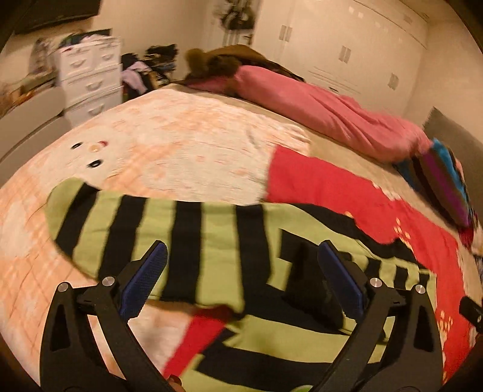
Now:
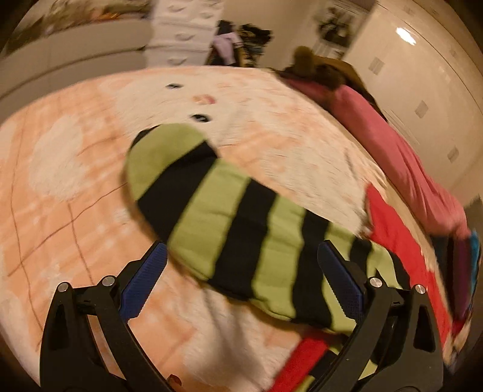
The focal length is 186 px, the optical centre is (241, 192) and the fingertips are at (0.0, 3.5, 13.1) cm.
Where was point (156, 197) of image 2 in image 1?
[64, 234]
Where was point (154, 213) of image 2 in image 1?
[64, 245]
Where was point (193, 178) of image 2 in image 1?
[83, 212]
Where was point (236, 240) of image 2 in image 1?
[114, 245]
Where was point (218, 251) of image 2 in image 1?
[101, 256]
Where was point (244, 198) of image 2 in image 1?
[118, 212]
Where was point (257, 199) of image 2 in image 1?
[129, 210]
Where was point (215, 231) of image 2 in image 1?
[97, 243]
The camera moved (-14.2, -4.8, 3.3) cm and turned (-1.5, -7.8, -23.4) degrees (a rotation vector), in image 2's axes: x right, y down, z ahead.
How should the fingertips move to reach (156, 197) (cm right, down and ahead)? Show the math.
In image 1: (64, 234)
Lens distortion: too large to triangulate
Depth by eye ≈ 16.1 cm
Right of the camera ≈ -7.9 cm
Down from the camera ≈ 0.5 cm
Offset = (right, down, depth) − fingertips = (-7.9, 0.5, 16.1) − (0.0, 3.5, 13.1) = (-7.9, -3.0, 3.0) cm
If I closed now, would that point be between the fingertips? no
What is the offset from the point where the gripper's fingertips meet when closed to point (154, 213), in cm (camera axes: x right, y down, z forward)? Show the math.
In image 1: (64, 245)
Lens distortion: too large to triangulate
Depth by eye ≈ 15.4 cm
Right of the camera ≈ -7.9 cm
Down from the camera ≈ 1.9 cm
Offset = (right, down, depth) − fingertips = (-7.9, 1.9, 15.4) − (0.0, 3.5, 13.1) = (-7.9, -1.6, 2.3) cm
If I closed now, would that point be between the fingertips? no
